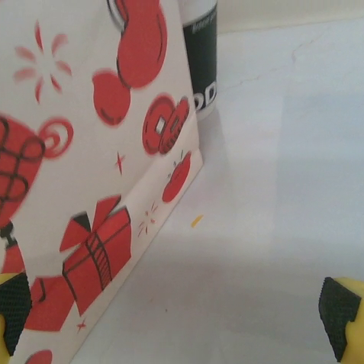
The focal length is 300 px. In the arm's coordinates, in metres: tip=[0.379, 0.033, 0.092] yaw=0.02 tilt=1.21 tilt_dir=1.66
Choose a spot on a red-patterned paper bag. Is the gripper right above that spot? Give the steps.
Red-patterned paper bag: pixel (42, 175)
Where the gripper would land: (203, 353)
Error right in the picture ≈ -0.044 m
Error up in the picture ≈ 0.036 m
Picture right, in the arm's axes = (cos(yaw), sin(yaw)) = (cos(0.02), sin(0.02)) = (1.000, 0.020)
Picture up, in the arm's axes = (-sin(yaw), cos(yaw)) = (-0.020, 1.000)
Move = error right × picture right + error up × picture up = -0.044 × (1.000, 0.020) + 0.036 × (-0.020, 1.000) = (-0.045, 0.035) m
New position = tip + move = (0.379, 0.033) + (-0.045, 0.035) = (0.334, 0.068) m
Length of the move = √((-0.045)² + 0.035²) = 0.057 m
Lined up (within 0.02 m)? 0.057 ≥ 0.02, so no
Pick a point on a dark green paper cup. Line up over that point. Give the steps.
Dark green paper cup: pixel (200, 57)
Where the gripper would land: (203, 353)
Error right in the picture ≈ 0.018 m
Error up in the picture ≈ 0.191 m
Picture right, in the arm's axes = (cos(yaw), sin(yaw)) = (cos(0.02), sin(0.02)) = (1.000, 0.020)
Picture up, in the arm's axes = (-sin(yaw), cos(yaw)) = (-0.020, 1.000)
Move = error right × picture right + error up × picture up = 0.018 × (1.000, 0.020) + 0.191 × (-0.020, 1.000) = (0.014, 0.191) m
New position = tip + move = (0.379, 0.033) + (0.014, 0.191) = (0.393, 0.224) m
Length of the move = √(0.014² + 0.191²) = 0.192 m
Already lined up (within 0.02 m)? 0.192 ≥ 0.02, so no
